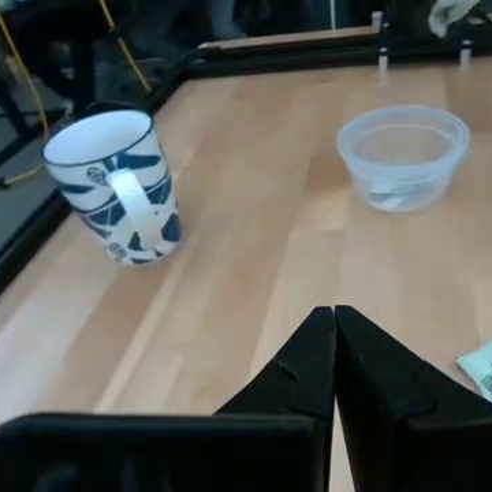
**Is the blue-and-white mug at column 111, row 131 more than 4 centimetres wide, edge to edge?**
yep

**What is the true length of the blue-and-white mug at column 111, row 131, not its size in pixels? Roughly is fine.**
I'd put the blue-and-white mug at column 111, row 131 at 13 centimetres.

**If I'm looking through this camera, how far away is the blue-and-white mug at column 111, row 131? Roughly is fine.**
It's about 35 centimetres away.

